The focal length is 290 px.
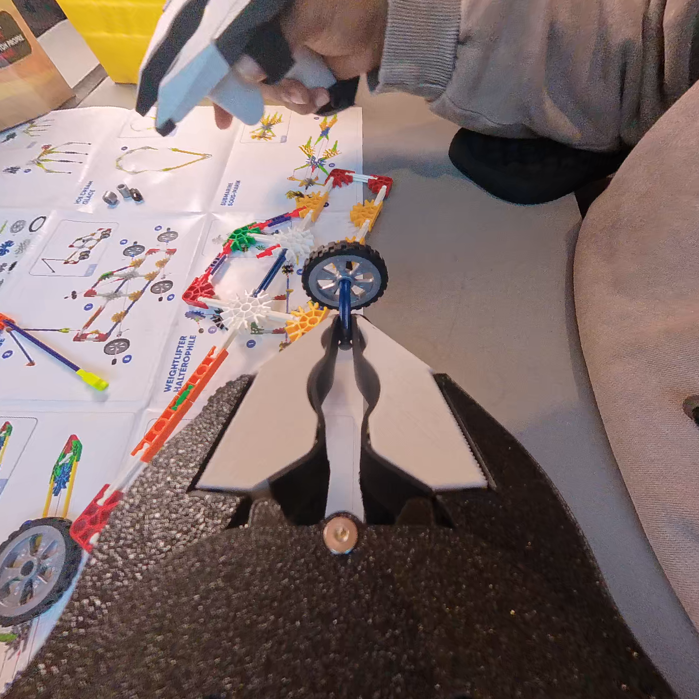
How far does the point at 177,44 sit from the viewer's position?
0.205 m

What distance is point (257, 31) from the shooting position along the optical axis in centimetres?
18.5

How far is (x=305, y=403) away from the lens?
0.085 metres

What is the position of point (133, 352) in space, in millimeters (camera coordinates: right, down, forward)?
(-158, 3, 214)

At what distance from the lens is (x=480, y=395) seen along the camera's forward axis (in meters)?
0.195

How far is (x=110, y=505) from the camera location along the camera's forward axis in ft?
0.476

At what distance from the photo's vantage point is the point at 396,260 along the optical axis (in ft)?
0.818

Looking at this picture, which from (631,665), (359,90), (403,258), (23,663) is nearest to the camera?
(631,665)

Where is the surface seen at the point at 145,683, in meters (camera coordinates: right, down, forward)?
(-0.026, 0.043, 0.037)

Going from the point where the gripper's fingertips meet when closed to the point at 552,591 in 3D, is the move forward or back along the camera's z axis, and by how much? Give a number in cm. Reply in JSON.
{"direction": "back", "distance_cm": 10.7}

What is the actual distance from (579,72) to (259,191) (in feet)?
0.941

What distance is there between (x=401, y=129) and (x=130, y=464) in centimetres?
40.1

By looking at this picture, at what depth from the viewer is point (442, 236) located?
0.260 meters

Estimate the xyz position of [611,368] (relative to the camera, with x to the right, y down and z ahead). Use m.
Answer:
(0.159, 0.012, 0.178)

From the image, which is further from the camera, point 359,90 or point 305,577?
point 359,90

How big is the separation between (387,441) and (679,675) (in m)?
0.198

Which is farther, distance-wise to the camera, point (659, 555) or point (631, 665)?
point (659, 555)

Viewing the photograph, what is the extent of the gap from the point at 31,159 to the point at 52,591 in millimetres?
416

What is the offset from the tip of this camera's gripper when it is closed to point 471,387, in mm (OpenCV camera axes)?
(82, 40, 45)

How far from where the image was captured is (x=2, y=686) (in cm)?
13.6

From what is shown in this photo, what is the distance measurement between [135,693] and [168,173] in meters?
0.389

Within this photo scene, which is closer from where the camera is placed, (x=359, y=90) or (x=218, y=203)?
(x=218, y=203)

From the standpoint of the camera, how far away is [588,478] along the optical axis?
0.562 feet

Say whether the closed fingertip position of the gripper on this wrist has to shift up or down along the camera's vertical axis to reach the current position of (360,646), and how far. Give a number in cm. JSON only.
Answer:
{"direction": "down", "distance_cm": 5.5}

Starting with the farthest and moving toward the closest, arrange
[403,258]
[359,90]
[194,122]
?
[359,90]
[194,122]
[403,258]

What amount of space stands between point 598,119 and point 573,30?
71 mm

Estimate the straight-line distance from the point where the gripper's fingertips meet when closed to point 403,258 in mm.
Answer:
125
